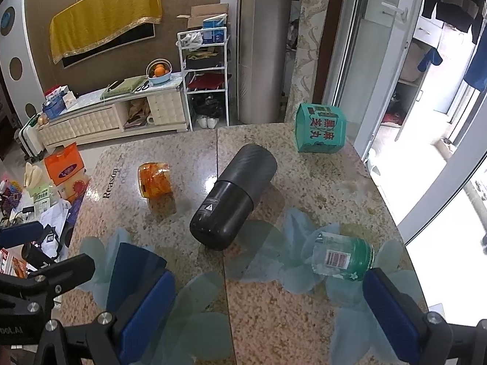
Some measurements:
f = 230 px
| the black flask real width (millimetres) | 69 |
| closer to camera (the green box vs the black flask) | black flask |
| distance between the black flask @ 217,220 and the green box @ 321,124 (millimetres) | 276 |
